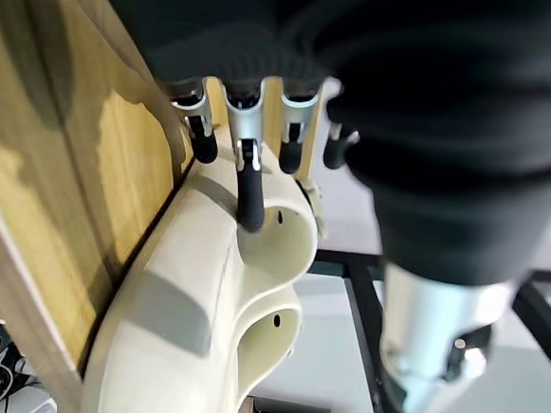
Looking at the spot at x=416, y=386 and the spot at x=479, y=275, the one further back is the spot at x=416, y=386.
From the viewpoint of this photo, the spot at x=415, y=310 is 8 cm away.
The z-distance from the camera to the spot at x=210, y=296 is 11 cm.
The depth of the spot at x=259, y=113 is 11 cm.
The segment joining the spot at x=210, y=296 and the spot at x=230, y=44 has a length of 9 cm.
